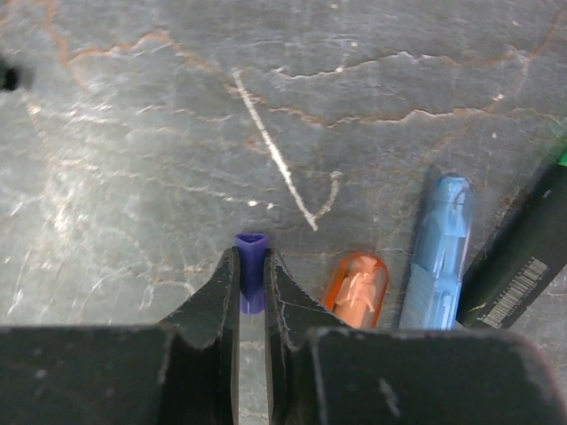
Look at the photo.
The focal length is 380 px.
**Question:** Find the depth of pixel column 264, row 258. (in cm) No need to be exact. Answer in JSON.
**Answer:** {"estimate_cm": 14}

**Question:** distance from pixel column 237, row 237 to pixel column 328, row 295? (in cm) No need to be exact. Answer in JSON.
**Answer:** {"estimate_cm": 4}

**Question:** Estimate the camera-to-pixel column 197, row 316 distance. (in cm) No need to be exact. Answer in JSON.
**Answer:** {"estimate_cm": 8}

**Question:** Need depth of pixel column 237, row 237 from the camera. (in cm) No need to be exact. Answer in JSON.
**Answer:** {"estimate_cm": 15}

